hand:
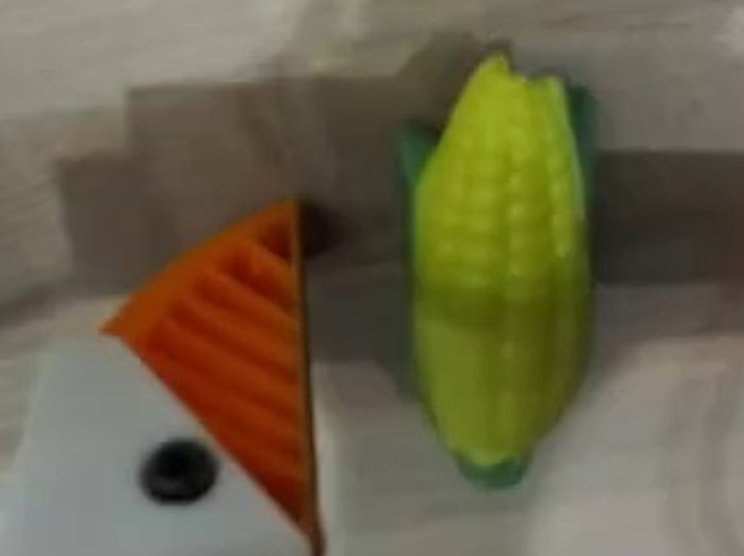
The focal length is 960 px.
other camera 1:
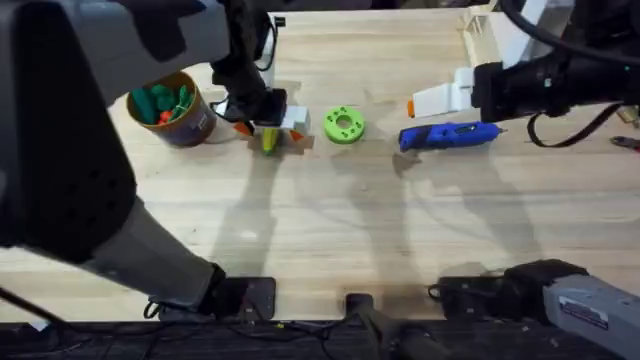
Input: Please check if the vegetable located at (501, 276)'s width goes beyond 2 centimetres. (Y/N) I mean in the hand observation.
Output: Y
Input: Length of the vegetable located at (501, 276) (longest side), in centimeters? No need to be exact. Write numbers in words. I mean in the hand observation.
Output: nine centimetres
